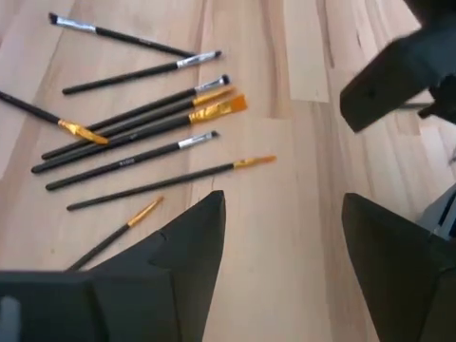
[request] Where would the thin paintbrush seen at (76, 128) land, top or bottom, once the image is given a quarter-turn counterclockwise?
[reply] Bottom.
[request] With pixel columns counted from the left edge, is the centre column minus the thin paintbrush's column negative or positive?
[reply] Positive.
